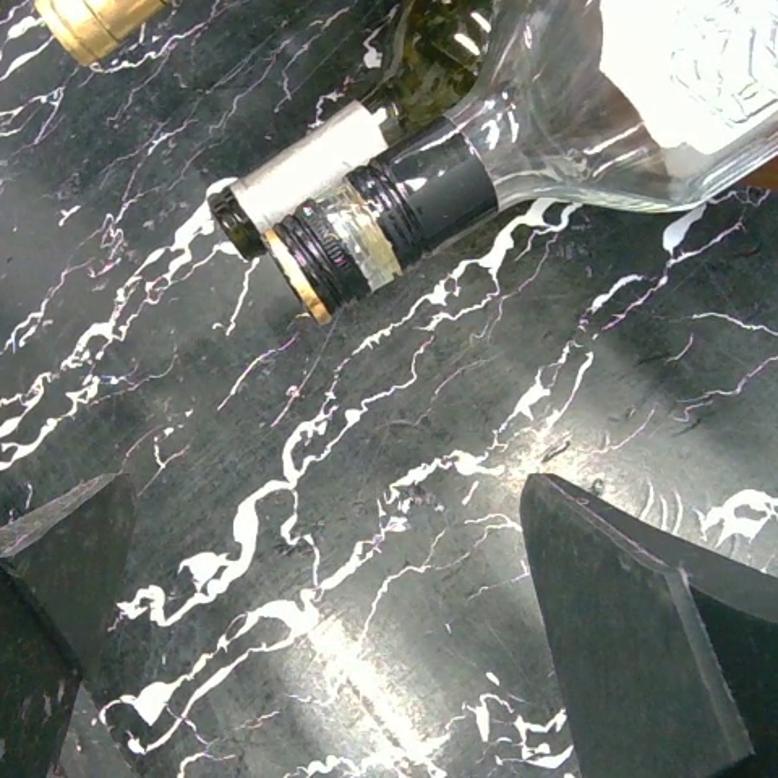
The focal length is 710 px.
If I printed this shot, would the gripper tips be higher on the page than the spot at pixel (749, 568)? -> Yes.
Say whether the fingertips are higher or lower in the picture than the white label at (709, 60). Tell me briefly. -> In the picture, the fingertips appear lower than the white label at (709, 60).
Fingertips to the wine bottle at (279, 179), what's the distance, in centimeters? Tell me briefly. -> 15.0 cm away.
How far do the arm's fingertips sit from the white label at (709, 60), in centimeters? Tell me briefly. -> 12.2 cm away.
